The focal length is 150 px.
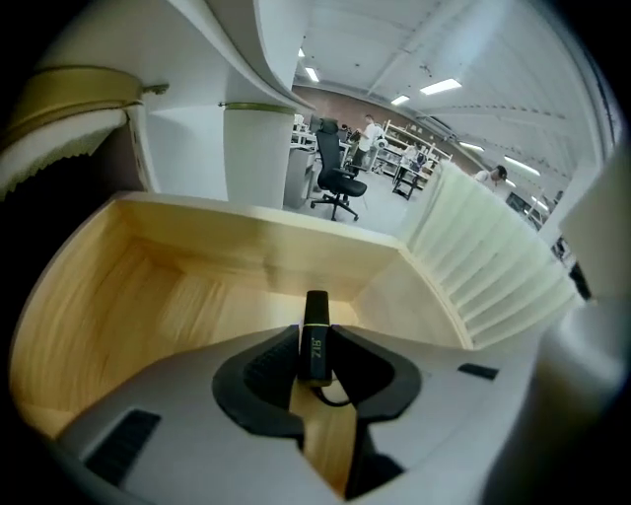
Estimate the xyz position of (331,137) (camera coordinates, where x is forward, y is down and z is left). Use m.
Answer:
(1.518, -1.370, -0.215)

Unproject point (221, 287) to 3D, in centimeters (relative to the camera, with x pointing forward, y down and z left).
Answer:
(15.1, 4.1, 10.5)

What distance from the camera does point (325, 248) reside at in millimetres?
115

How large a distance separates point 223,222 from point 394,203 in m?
3.605

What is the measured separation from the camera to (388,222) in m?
2.262

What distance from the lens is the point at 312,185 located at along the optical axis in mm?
2079

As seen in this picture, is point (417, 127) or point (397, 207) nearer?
point (397, 207)

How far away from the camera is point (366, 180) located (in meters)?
3.711

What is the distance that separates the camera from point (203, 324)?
0.397 ft

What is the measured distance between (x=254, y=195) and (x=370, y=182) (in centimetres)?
389.8

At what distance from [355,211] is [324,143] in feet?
3.630

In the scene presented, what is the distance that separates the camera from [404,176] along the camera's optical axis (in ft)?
11.094

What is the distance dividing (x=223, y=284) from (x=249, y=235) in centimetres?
8.8

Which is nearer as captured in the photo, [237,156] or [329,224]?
[329,224]

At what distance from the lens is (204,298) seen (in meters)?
0.138

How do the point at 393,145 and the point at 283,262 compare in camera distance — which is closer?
the point at 283,262

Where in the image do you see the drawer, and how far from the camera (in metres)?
(198, 287), 0.143 metres

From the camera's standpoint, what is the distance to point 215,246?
11.6 centimetres
